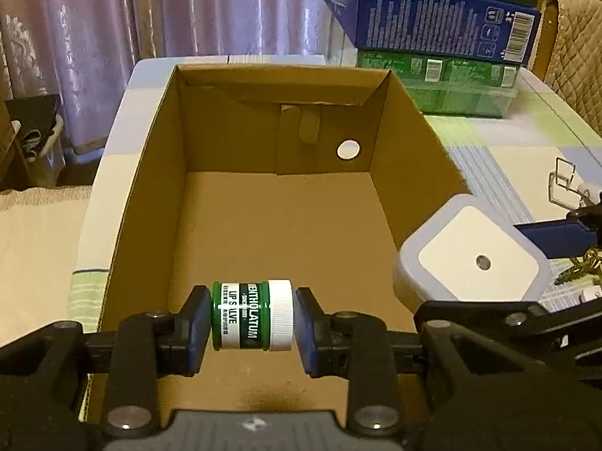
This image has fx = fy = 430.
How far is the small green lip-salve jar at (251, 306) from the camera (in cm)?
14.5
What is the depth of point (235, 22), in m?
1.484
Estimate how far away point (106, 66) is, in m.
1.524
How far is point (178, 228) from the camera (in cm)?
40.2
